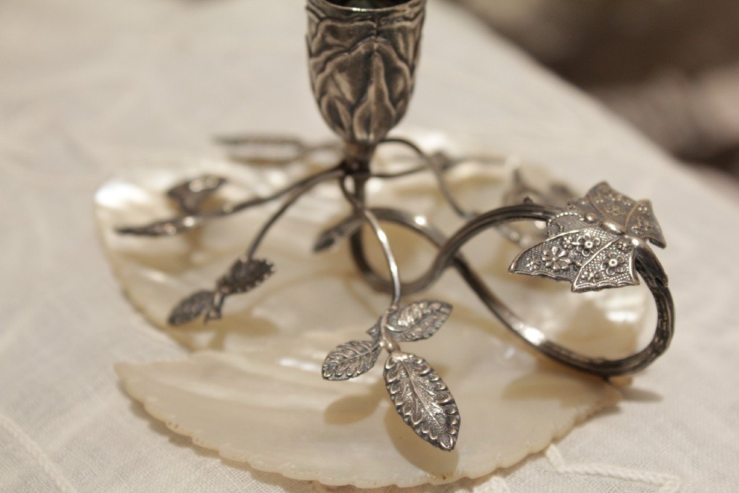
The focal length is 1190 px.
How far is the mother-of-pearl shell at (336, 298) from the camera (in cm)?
26.4
